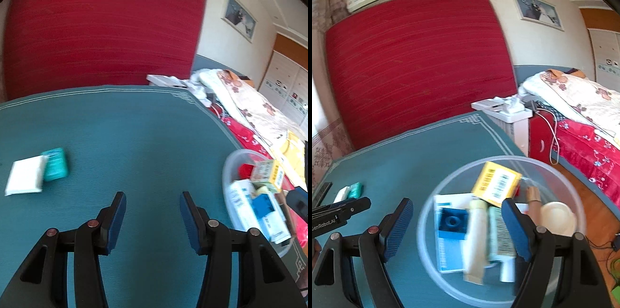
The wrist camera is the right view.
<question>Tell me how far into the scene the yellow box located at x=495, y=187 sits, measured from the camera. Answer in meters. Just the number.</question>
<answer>0.159</answer>
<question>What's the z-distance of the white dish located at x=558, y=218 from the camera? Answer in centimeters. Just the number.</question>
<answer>14.2</answer>
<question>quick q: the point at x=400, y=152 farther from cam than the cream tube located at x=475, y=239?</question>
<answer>Yes</answer>
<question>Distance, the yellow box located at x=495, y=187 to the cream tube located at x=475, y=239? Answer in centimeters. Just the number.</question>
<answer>6.1</answer>
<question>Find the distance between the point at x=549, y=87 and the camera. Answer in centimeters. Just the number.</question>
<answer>110.0</answer>
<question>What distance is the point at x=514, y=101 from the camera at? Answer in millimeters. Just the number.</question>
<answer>830</answer>
